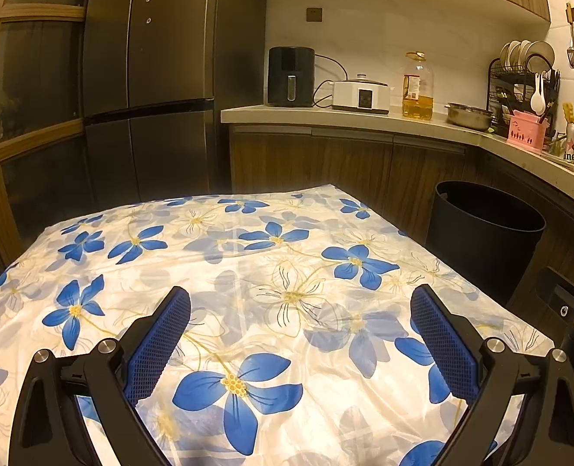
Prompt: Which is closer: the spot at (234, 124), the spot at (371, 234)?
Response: When the spot at (234, 124) and the spot at (371, 234) are compared by distance to the camera, the closer is the spot at (371, 234).

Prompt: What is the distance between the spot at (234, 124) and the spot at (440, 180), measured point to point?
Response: Measured in 3D, the distance from the spot at (234, 124) to the spot at (440, 180) is 81.3 cm.

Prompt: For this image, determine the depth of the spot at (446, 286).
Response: The camera sees the spot at (446, 286) at a depth of 30.1 cm.

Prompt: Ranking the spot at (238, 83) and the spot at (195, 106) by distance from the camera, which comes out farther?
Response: Given the spot at (238, 83) and the spot at (195, 106), the farther one from the lens is the spot at (238, 83).

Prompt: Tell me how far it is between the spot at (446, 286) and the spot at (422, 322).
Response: The spot at (446, 286) and the spot at (422, 322) sit about 25.5 cm from each other.

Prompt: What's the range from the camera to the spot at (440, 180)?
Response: The spot at (440, 180) lies at roughly 88.3 cm from the camera.

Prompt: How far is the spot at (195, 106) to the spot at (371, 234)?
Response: The real-world distance between the spot at (195, 106) and the spot at (371, 234) is approximately 73.1 cm.

